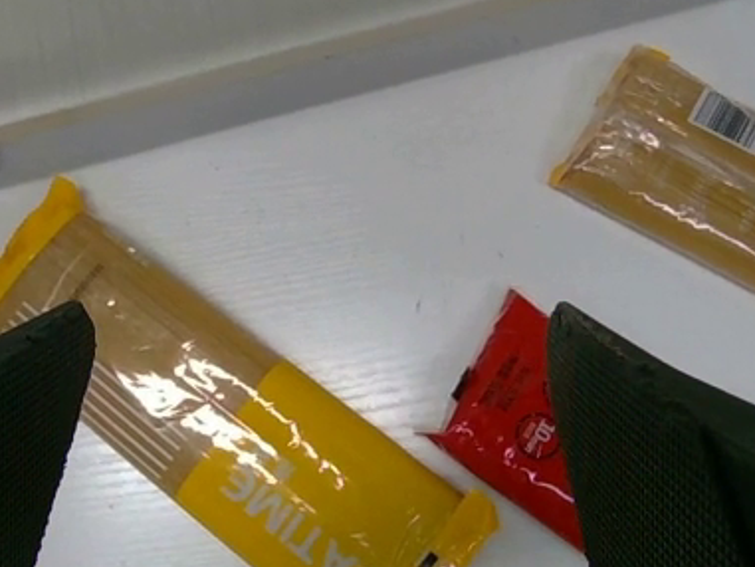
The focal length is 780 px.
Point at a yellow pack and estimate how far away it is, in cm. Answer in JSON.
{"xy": [365, 538], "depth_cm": 34.7}
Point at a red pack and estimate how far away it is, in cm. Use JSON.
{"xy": [500, 429], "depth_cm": 35.6}
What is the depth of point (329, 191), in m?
0.42
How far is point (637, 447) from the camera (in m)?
0.10
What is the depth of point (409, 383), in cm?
39.0
